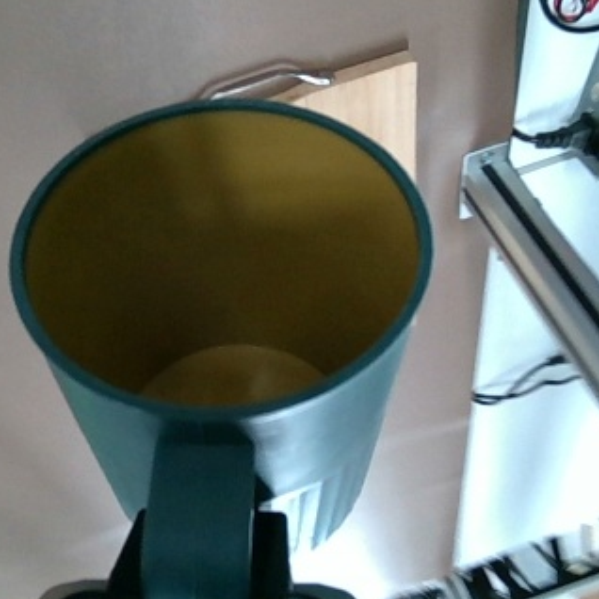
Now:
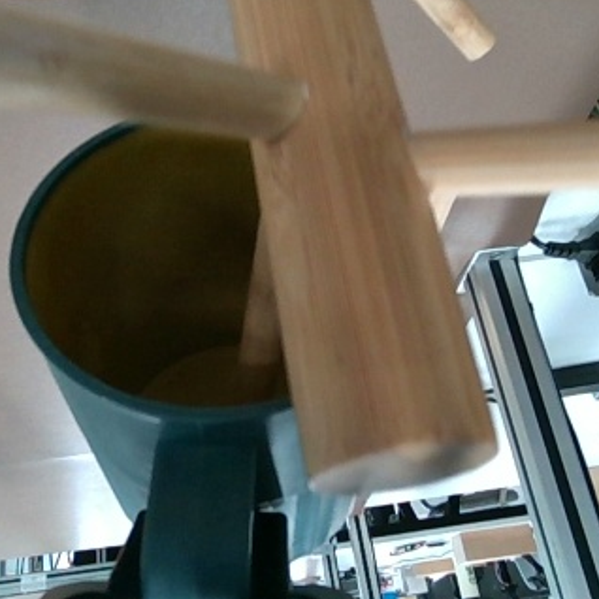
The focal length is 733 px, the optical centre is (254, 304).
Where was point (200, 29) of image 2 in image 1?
out of view
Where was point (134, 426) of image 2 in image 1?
moved
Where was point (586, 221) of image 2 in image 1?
[571, 107]
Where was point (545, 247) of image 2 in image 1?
[534, 140]
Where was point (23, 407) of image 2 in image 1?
[50, 462]
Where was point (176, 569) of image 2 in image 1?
moved
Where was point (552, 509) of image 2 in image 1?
out of view
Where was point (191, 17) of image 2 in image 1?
out of view
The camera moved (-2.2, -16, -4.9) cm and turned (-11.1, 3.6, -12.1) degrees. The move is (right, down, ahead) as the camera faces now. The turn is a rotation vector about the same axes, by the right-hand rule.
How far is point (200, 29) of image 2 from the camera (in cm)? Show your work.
In image 1: out of view, so can't triangulate
Depth ≈ 39.3 cm
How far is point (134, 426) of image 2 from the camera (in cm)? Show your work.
In image 1: it moved, so can't triangulate
Depth ≈ 13.0 cm
